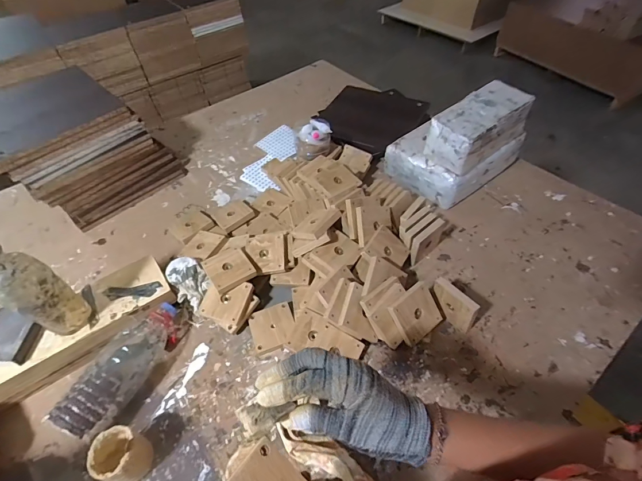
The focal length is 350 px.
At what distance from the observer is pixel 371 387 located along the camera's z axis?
310 mm

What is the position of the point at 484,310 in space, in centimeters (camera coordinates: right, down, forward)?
(32.1, 13.8, 69.4)

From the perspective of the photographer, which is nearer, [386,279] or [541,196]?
[386,279]

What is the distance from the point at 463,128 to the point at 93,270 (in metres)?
0.874

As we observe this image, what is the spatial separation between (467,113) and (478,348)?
50.1 centimetres

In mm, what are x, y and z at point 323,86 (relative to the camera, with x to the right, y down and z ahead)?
(7, -559, 1282)

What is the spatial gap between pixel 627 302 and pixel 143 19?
6.657 ft

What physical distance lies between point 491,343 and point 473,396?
11.2 cm

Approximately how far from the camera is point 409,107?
1158 millimetres

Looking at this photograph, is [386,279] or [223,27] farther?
[223,27]

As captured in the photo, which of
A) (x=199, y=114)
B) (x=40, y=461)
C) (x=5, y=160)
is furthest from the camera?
(x=199, y=114)

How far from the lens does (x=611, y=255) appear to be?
76.4 cm

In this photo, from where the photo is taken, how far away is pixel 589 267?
2.453 feet

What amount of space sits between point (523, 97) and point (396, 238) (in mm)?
458

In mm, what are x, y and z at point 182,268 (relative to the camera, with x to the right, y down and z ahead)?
(-272, 55, 696)

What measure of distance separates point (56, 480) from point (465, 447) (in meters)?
0.607

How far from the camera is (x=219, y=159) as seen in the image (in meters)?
1.027

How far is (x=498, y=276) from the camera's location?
0.743 m

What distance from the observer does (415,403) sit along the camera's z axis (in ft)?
1.103

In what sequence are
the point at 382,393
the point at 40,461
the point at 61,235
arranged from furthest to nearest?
the point at 61,235 → the point at 40,461 → the point at 382,393

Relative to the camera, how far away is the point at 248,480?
301 millimetres

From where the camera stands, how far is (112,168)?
0.858 m

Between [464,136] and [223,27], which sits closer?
[464,136]
